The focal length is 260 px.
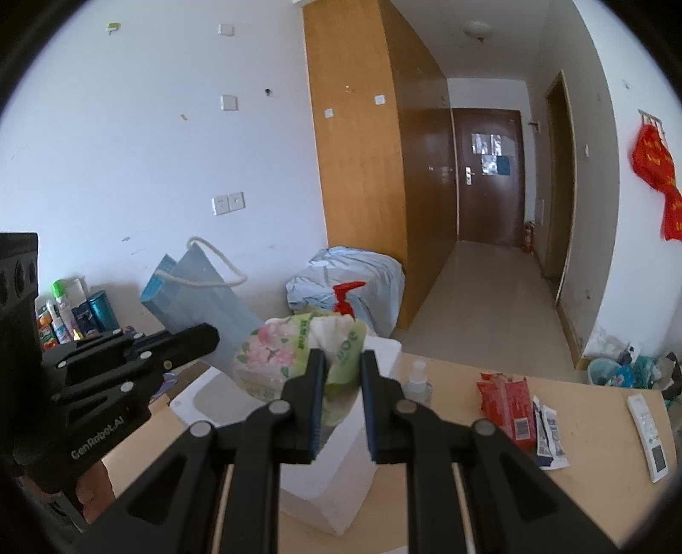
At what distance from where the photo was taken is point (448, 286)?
234.1 centimetres

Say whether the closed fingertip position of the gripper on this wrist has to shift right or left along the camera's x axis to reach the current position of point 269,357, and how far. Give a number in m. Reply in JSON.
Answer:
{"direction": "left", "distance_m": 0.040}

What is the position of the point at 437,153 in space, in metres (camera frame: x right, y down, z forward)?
(0.889, -1.273, 2.079)

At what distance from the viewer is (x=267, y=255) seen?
137.9cm

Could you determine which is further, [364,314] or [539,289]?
[539,289]

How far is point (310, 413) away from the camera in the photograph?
0.254 feet

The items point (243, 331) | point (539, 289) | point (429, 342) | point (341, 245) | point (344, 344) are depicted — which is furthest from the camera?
point (539, 289)

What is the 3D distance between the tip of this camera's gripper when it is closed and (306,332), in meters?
0.025

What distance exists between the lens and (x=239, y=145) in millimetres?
1075

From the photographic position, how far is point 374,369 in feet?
0.331

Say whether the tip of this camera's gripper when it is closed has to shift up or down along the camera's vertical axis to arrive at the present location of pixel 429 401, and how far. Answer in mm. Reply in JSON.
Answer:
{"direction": "down", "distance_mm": 102}

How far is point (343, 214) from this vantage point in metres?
1.683

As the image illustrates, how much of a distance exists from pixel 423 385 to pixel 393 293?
4.187 feet

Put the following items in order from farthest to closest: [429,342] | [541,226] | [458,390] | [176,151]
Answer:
[541,226], [429,342], [176,151], [458,390]

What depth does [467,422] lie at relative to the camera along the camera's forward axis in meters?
0.310

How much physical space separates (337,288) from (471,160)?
3.717 meters

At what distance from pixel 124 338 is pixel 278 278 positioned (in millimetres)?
1377

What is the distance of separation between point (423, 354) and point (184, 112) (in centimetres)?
182.2

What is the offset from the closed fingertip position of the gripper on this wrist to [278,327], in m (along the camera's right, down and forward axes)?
(-0.036, -0.016, 0.012)

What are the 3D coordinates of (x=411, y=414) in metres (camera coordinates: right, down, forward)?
(0.022, 0.039, 0.074)

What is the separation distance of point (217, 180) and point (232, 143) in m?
0.205

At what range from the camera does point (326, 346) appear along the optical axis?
116mm

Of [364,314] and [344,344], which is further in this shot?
[364,314]

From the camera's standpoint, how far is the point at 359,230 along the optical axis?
1.676 metres

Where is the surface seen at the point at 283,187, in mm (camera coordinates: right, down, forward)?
(-336, -587, 1389)

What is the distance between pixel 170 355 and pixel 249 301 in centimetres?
126.1

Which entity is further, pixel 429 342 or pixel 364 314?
pixel 429 342
